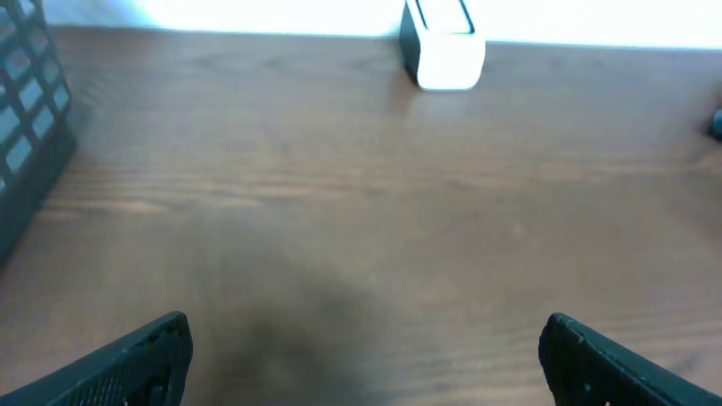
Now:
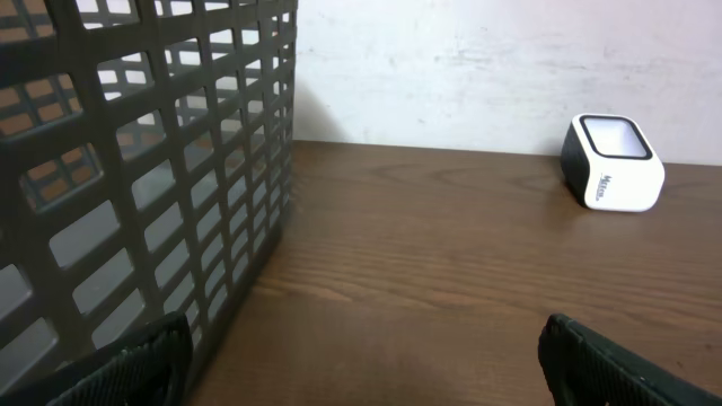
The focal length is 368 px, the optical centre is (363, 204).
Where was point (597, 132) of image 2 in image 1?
[429, 9]
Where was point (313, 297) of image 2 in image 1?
[120, 212]
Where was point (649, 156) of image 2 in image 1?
[472, 31]
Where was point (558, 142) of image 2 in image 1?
[397, 22]
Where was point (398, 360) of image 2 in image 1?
[222, 261]
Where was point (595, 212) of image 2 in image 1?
[428, 93]
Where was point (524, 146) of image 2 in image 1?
[366, 27]
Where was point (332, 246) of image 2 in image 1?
[144, 153]
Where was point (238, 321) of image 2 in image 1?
[16, 256]
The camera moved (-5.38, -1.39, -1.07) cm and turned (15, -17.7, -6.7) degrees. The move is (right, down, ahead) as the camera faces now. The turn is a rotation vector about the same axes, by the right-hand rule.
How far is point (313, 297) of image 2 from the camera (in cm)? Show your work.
Same point in image 1: (120, 212)
Lens distortion: small
Without the rotation = (120, 212) rotated by (-15, 17.7, 6.7) degrees = (250, 284)
Shift in x = 250 - 313 = -63 px
Pixels from centre = 250 - 363 = -113 px
Depth = (focal length * move right - pixels from centre * move ahead) / shift = (368 * (-5.38) - (-113) * (-1.07)) / (-63) = (-1979.84 - 120.91) / (-63) = -2100.75 / (-63) = 33.3 cm
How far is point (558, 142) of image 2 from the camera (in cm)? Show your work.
Same point in image 1: (397, 22)
Lens distortion: small
Without the rotation = (397, 22) rotated by (-15, 17.7, 6.7) degrees = (527, 132)
Shift in x = 527 - 558 = -31 px
Pixels from centre = 527 - 363 = 164 px
Depth = (focal length * move right - pixels from centre * move ahead) / shift = (368 * (-5.38) - 164 * (-1.07)) / (-31) = (-1979.84 - (-175.48)) / (-31) = -1804.36 / (-31) = 58.2 cm
